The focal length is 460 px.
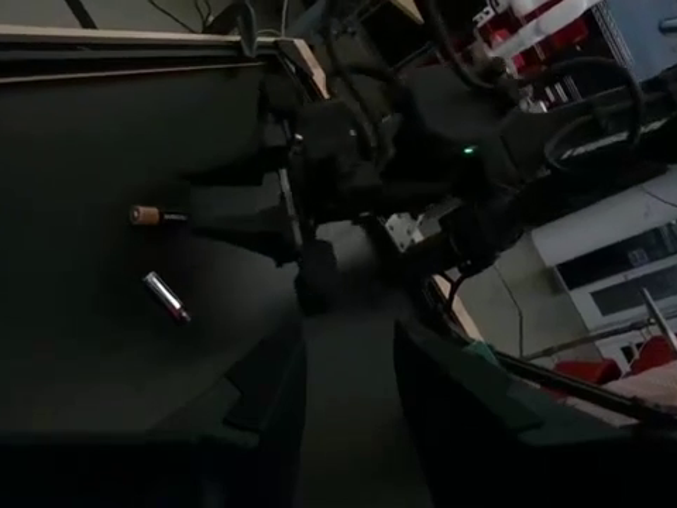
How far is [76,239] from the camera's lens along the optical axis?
11.32 inches

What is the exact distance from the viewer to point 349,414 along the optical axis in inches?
17.57

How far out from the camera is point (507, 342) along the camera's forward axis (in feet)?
12.17

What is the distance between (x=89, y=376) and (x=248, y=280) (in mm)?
172

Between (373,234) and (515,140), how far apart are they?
305mm

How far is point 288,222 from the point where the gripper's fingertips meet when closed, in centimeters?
22.3

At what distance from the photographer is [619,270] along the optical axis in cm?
497.8

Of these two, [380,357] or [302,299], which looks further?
[380,357]

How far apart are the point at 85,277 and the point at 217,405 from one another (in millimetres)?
263

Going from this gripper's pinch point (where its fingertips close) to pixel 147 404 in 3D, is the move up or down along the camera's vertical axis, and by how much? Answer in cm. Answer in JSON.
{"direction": "down", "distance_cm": 7.5}

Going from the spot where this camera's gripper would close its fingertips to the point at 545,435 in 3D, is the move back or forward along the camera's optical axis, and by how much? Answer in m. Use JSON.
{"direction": "back", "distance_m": 0.052}

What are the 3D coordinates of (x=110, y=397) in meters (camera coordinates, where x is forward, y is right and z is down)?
(0.263, -0.137, 0.086)

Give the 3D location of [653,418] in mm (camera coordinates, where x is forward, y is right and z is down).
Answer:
(637, 422, 221)

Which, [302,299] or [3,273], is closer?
[3,273]

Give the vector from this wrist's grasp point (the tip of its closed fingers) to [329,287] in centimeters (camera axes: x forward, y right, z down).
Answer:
(20.1, -0.9, 0.2)

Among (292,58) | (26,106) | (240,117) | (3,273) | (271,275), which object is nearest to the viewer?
(3,273)

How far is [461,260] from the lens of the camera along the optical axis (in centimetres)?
64.3

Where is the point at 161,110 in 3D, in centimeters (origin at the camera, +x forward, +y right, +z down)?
(40.8, -16.3, -13.1)

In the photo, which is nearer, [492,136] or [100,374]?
[100,374]

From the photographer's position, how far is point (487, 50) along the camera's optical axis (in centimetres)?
243.1

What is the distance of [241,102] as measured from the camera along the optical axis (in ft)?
1.74

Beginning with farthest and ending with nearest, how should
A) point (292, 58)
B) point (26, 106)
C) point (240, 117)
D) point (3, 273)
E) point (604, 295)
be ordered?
point (604, 295) > point (292, 58) > point (240, 117) > point (26, 106) > point (3, 273)

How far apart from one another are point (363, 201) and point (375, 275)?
0.29m

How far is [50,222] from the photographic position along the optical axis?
277 mm

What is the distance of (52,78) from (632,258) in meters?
5.62

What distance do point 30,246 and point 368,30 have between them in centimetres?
398.2

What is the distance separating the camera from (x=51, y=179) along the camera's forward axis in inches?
11.42
